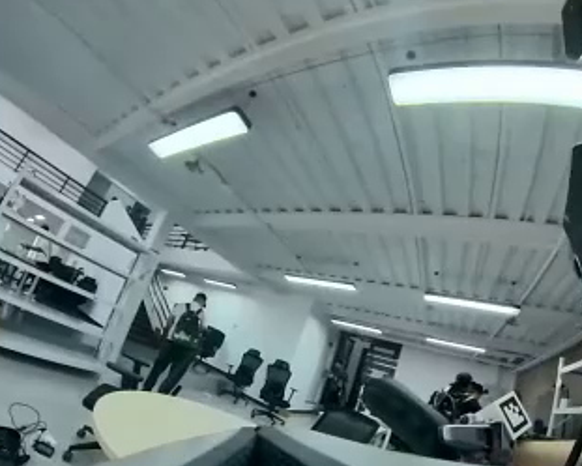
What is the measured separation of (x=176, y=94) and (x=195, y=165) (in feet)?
2.25

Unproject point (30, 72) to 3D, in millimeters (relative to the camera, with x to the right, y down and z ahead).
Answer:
(-2665, -1901, 2148)

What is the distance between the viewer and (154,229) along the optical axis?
398.8 cm

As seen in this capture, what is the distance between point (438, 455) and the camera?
297mm

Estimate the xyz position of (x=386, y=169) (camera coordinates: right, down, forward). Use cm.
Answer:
(82.1, -55.5, 244.8)

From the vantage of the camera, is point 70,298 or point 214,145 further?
point 70,298

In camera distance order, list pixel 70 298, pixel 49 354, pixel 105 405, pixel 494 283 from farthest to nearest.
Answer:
1. pixel 70 298
2. pixel 494 283
3. pixel 49 354
4. pixel 105 405

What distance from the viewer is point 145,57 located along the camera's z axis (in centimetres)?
194.7

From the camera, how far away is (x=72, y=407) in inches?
68.74

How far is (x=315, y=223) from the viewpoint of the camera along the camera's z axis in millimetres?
3392

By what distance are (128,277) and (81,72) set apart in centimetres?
258.2

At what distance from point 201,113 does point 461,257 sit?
127.01 inches

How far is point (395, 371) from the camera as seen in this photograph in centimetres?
519.6

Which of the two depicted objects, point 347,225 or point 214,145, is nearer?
point 214,145

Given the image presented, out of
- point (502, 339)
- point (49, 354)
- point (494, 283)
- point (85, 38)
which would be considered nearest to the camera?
point (85, 38)

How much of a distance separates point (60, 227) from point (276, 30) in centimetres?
859.8

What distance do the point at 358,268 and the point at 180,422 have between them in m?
3.90

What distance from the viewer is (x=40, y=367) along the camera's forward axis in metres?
2.15

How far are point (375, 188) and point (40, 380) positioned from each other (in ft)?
12.66

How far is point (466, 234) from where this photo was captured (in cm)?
255.5

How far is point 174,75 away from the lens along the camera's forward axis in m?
2.09

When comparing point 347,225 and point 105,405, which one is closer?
point 105,405

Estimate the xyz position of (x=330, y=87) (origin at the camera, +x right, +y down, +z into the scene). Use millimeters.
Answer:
(285, -1007, 1912)
